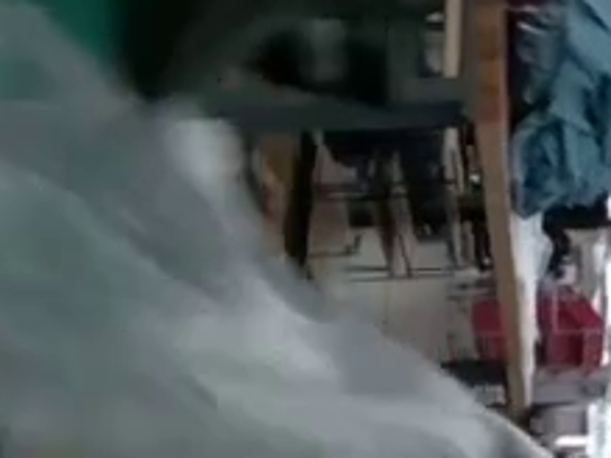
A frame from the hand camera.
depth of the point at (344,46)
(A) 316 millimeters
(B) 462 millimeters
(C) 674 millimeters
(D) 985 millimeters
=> A
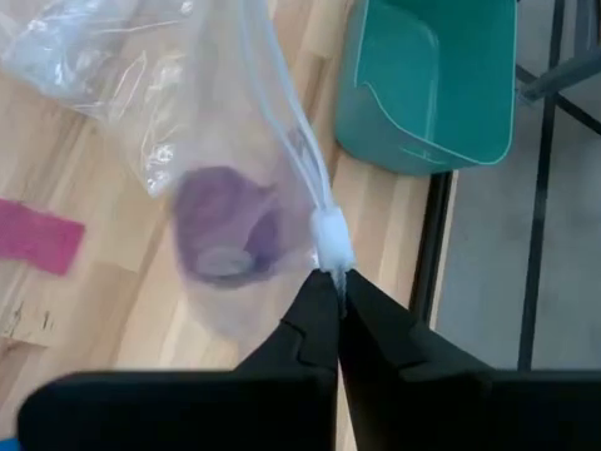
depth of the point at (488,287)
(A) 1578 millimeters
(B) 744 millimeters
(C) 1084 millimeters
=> A
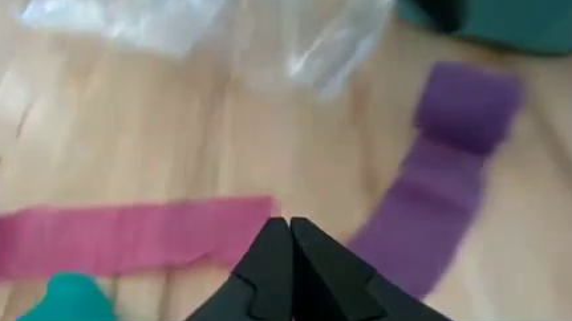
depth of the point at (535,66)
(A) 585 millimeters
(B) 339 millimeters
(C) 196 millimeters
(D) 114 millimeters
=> B
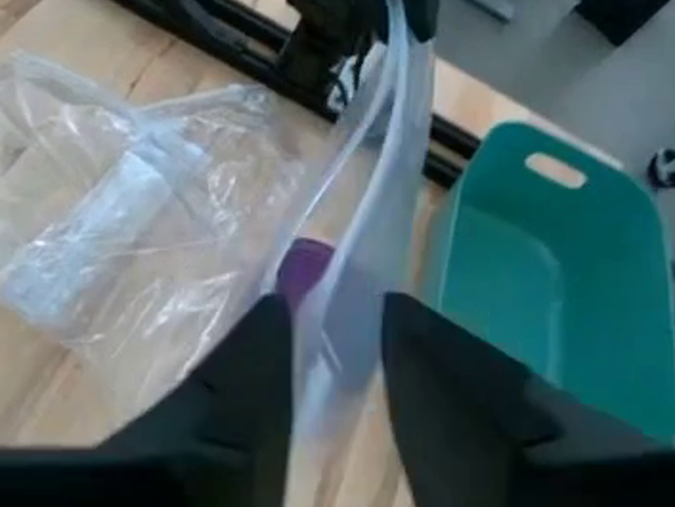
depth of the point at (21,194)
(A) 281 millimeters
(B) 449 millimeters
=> B
